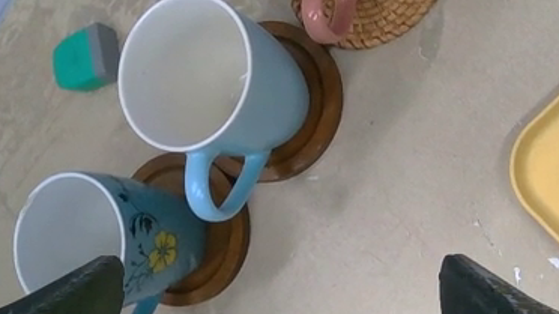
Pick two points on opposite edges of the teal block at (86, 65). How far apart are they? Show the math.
Actual size ~ 4.8 cm
Endpoints: (86, 27), (86, 90)
Size in pixels = 90 - 27 = 63 px
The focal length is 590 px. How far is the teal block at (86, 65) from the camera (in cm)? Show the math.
Depth = focal length * actual size / size in pixels = 590 * 4.8 / 63 = 45.0 cm
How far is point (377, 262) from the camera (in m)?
0.368
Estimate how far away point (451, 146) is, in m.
0.355
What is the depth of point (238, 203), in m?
0.330
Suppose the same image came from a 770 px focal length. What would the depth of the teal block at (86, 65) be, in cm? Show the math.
Depth = focal length * actual size / size in pixels = 770 * 4.8 / 63 = 58.7 cm
